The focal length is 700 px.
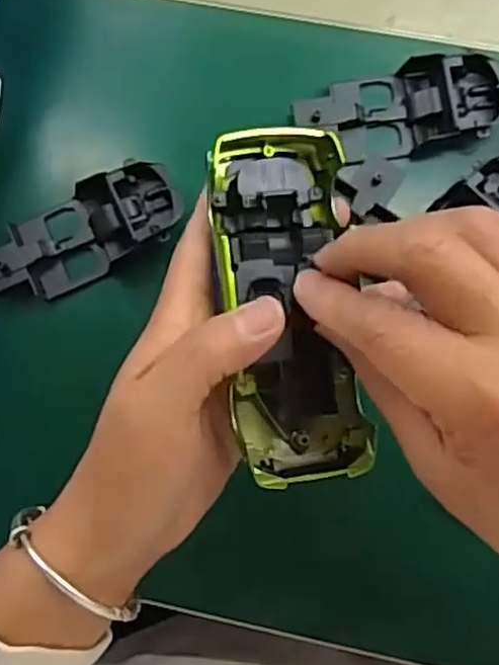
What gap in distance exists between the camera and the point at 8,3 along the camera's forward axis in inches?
14.55

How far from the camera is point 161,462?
232 millimetres

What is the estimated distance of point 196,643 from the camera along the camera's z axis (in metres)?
0.38

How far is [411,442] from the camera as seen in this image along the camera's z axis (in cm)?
23.3

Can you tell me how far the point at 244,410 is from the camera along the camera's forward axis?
0.897 feet

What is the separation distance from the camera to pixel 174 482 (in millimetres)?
246

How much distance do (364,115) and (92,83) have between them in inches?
6.67

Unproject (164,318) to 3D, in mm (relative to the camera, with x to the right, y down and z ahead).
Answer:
(-32, -6, 257)

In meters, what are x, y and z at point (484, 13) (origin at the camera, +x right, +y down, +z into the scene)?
(0.123, -0.168, 0.369)

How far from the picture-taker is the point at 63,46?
395 millimetres

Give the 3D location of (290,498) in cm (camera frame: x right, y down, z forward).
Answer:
(1.9, 7.7, 33.1)

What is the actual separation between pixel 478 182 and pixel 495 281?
0.470 feet

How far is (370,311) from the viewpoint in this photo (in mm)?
224

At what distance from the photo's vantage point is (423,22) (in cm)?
37.5
